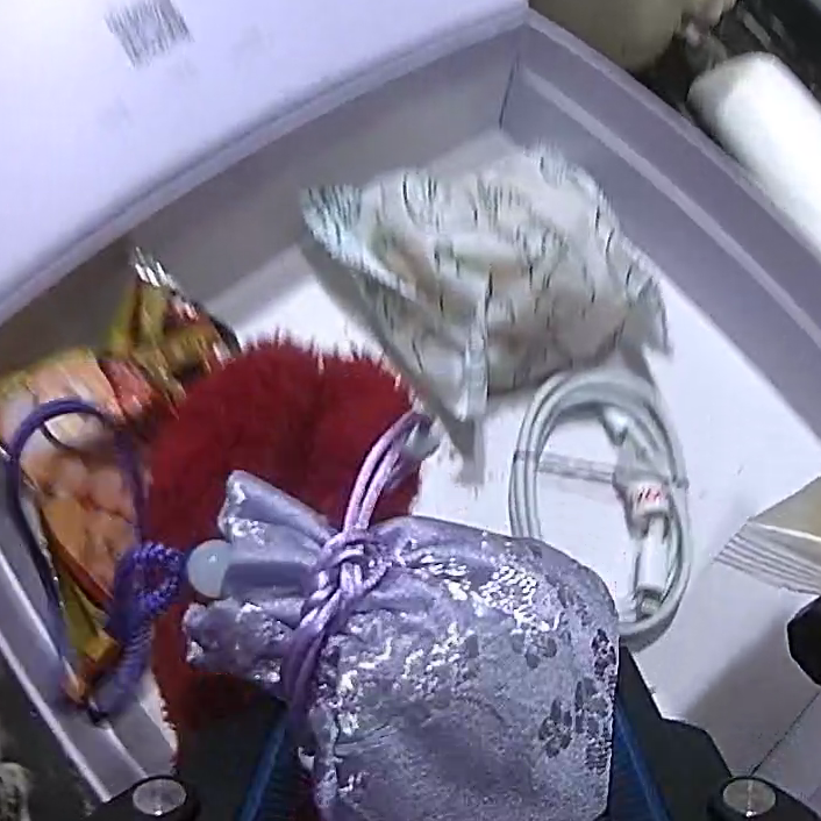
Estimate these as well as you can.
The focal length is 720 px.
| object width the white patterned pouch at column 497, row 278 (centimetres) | 7 |
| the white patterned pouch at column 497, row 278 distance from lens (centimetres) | 18 |
